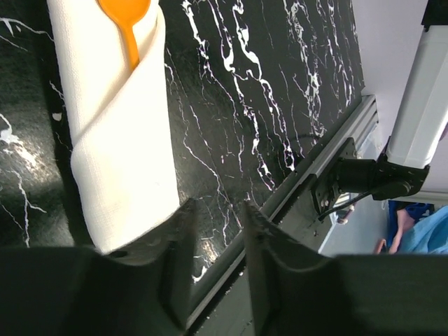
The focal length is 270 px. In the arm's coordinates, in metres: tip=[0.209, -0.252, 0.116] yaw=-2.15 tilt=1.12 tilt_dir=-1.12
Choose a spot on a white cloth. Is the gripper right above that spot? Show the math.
White cloth: pixel (117, 111)
Going straight down, the gripper lands at: (148, 196)
Error right in the image ≈ -0.028 m
Error up in the image ≈ 0.058 m
Image right, in the arm's axes = (cos(yaw), sin(yaw)) = (cos(-2.15), sin(-2.15)) = (-0.547, -0.837)
Image up, in the arm's axes = (-sin(yaw), cos(yaw)) = (0.837, -0.547)
Move = error right · image right + error up · image up = -0.028 · (-0.547, -0.837) + 0.058 · (0.837, -0.547) = (0.064, -0.008) m
Goal = tip + move = (0.209, -0.252) + (0.064, -0.008) = (0.273, -0.260) m
Distance to move = √(0.064² + (-0.008)²) = 0.064 m
Lined up (within 0.02 m)? 0.064 ≥ 0.02, so no
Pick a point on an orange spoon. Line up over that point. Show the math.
Orange spoon: pixel (127, 13)
Going straight down, the gripper lands at: (148, 196)
Error right in the image ≈ -0.023 m
Error up in the image ≈ 0.126 m
Image right, in the arm's axes = (cos(yaw), sin(yaw)) = (cos(-2.15), sin(-2.15)) = (-0.547, -0.837)
Image up, in the arm's axes = (-sin(yaw), cos(yaw)) = (0.837, -0.547)
Move = error right · image right + error up · image up = -0.023 · (-0.547, -0.837) + 0.126 · (0.837, -0.547) = (0.118, -0.050) m
Goal = tip + move = (0.209, -0.252) + (0.118, -0.050) = (0.327, -0.302) m
Distance to move = √(0.118² + (-0.050)²) = 0.128 m
Already lined up (within 0.02 m)? 0.128 ≥ 0.02, so no
